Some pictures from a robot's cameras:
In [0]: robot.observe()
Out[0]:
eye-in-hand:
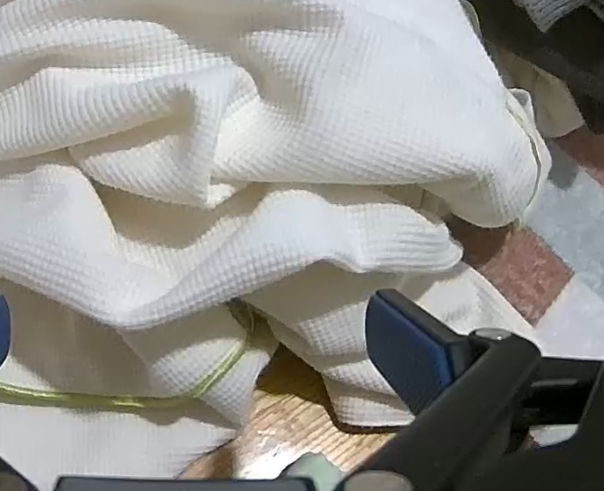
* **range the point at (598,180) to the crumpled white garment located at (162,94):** 282 millimetres.
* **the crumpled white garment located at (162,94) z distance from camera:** 210 millimetres.
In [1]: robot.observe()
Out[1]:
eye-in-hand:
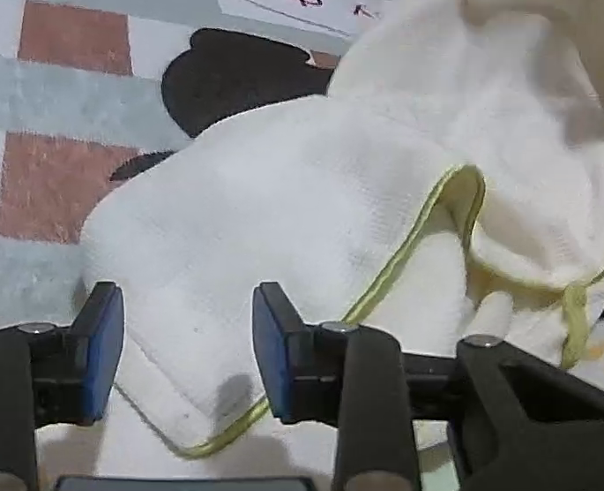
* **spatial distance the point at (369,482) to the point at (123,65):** 365 millimetres.
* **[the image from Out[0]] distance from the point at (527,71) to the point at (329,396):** 209 millimetres.
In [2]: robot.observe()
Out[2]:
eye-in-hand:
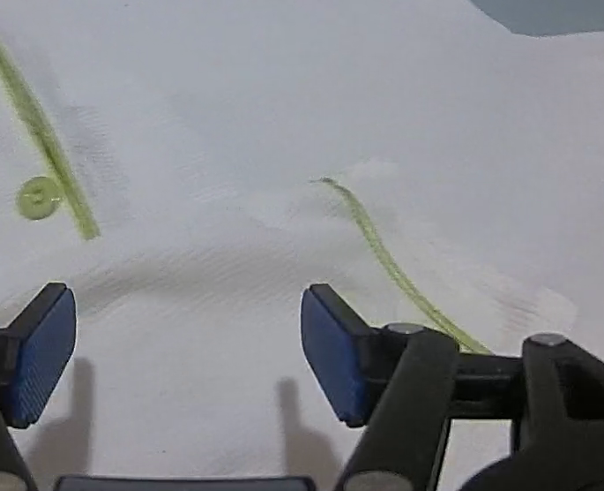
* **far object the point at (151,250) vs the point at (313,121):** The point at (313,121).
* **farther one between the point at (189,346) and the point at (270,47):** The point at (270,47).
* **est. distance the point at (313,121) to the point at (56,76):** 114 millimetres.
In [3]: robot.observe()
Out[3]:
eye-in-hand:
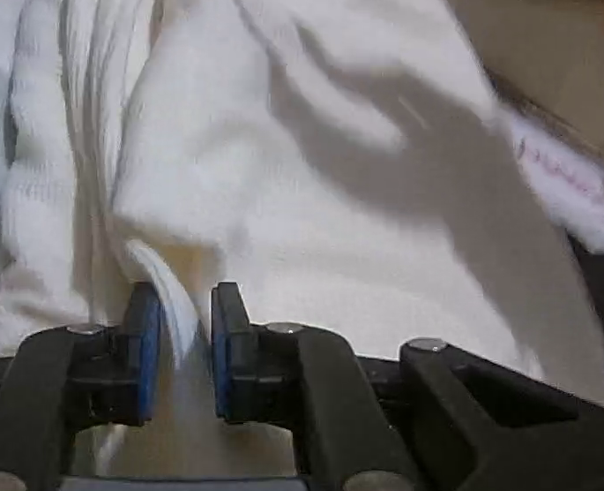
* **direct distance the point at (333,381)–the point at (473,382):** 23 millimetres.
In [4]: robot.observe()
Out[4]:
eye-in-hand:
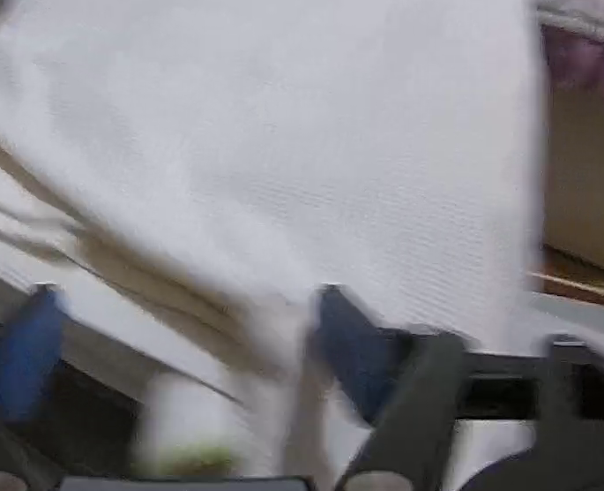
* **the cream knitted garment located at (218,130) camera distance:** 226 millimetres.
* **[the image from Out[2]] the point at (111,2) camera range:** 292 millimetres.
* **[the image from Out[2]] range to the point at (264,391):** 215 millimetres.
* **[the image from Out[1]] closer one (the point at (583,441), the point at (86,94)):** The point at (583,441).
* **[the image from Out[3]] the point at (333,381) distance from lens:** 92 millimetres.
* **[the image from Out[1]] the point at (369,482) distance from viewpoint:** 69 millimetres.
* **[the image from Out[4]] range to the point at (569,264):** 609 millimetres.
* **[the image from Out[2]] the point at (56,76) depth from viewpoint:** 255 millimetres.
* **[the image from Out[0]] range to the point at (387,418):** 260 millimetres.
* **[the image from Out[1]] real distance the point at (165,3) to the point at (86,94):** 138 millimetres.
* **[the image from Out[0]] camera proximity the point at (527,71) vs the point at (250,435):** The point at (250,435).
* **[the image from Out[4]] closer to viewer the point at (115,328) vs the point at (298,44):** The point at (115,328).
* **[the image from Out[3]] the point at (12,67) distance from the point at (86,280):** 115 millimetres.
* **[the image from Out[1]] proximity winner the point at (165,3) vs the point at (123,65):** The point at (123,65).
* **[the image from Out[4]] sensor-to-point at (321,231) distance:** 200 millimetres.
